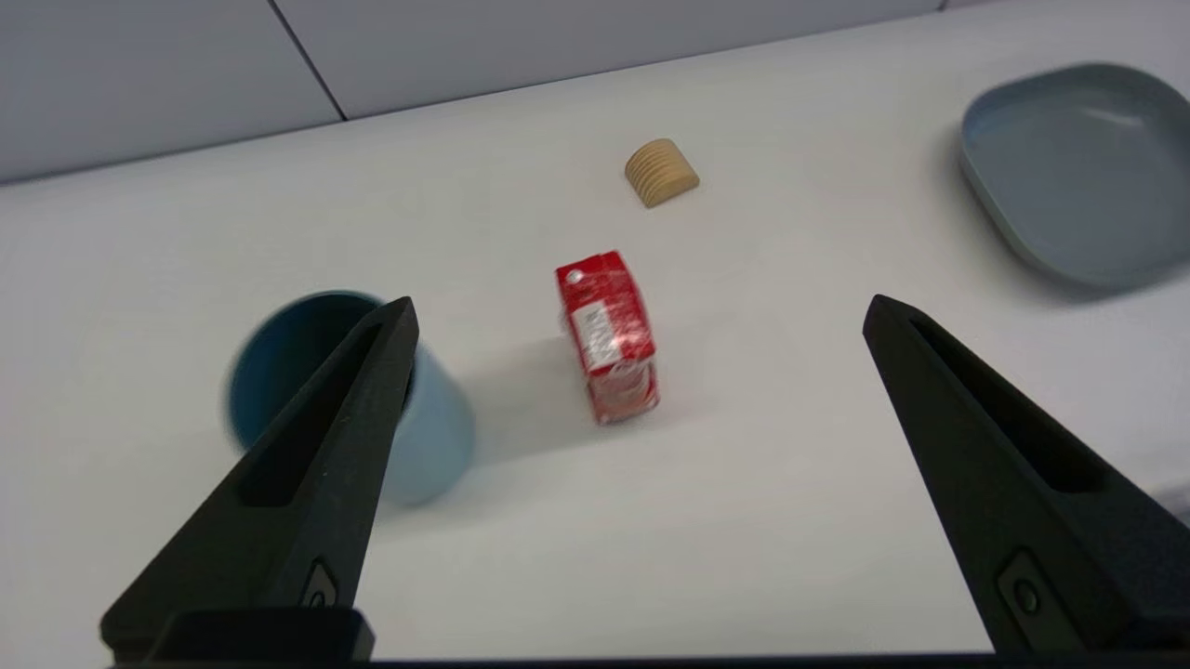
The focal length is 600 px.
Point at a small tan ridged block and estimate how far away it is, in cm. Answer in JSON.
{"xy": [658, 173], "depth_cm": 35.3}
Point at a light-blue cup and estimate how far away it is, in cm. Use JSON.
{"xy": [303, 331], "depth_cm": 23.5}
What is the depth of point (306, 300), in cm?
22.6
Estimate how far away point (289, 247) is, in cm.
36.1
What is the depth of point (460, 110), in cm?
39.7
